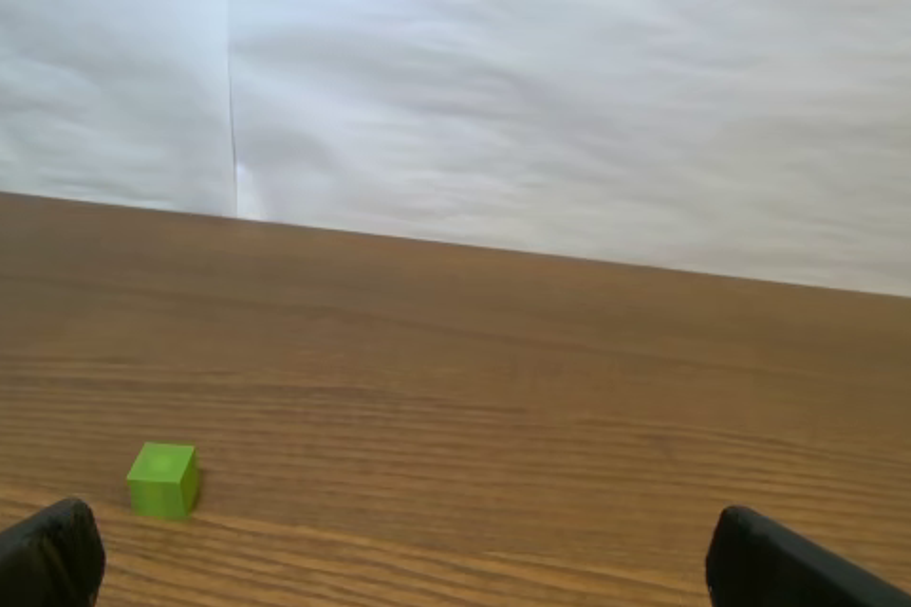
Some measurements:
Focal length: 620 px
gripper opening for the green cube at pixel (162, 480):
3.3 centimetres.
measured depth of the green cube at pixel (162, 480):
30.5 centimetres.
